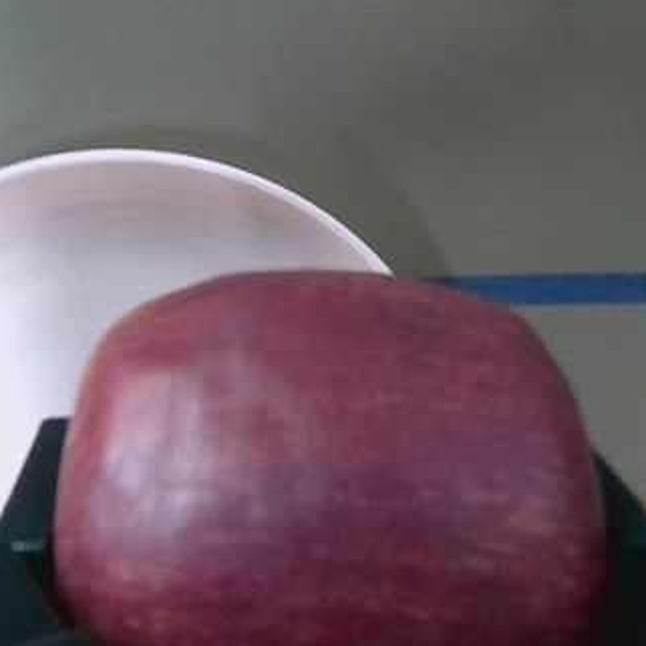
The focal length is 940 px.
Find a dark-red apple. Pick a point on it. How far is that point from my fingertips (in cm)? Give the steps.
Where the fingertips would meet: at (303, 462), depth ≈ 15.9 cm
Dark-red apple: at (329, 514), depth ≈ 10.7 cm
Forward = object depth - fingertip depth = 10.7 - 15.9 = -5.2 cm
Right of the fingertips ≈ -0.1 cm
Down from the fingertips ≈ -0.7 cm
Distance = √(forward² + right² + down²) = √((-5.2)² + (-0.1)² + (-0.7)²) = 5.2 cm
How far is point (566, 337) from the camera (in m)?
0.292
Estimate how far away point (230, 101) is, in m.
0.280
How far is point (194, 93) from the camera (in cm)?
28.0
